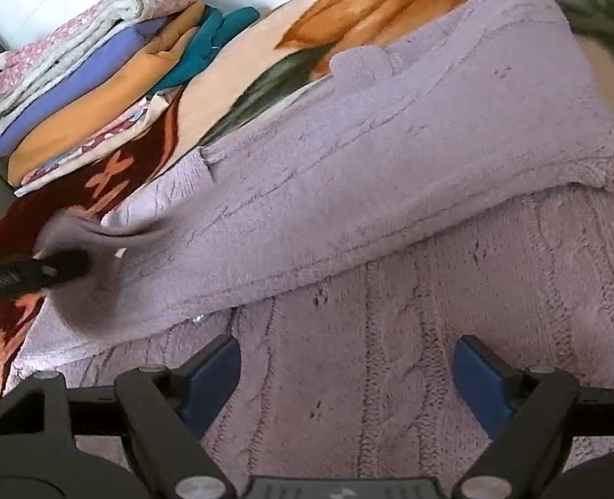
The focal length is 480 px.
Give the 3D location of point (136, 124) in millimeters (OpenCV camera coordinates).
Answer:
(-272, -194, 717)

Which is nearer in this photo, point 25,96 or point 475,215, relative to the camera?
point 475,215

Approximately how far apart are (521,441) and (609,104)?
173mm

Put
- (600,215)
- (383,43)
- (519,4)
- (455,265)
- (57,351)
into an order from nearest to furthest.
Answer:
(600,215) < (455,265) < (519,4) < (57,351) < (383,43)

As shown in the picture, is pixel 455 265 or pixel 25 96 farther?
pixel 25 96

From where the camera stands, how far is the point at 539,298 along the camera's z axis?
5.82 inches

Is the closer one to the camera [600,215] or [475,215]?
[600,215]

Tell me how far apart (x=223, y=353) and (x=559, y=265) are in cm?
11.4

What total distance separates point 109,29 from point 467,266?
70.2 centimetres

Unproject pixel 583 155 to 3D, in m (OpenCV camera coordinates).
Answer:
(0.098, -0.033, 0.151)

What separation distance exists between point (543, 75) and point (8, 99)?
2.926ft

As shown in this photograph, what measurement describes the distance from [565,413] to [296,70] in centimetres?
52.9

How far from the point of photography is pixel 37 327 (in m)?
0.35

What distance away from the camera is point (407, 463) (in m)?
0.14

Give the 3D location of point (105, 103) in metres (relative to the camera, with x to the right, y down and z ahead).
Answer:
(-0.324, -0.227, 0.701)

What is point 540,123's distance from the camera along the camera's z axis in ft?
0.56

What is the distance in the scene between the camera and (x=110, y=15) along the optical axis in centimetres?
63.8

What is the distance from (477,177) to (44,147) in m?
0.82

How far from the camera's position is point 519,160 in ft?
0.55

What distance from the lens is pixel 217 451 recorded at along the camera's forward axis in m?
0.18

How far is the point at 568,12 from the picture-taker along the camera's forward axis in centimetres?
23.9

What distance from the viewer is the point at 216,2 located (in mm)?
839

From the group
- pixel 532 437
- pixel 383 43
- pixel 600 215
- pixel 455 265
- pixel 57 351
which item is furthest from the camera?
pixel 383 43
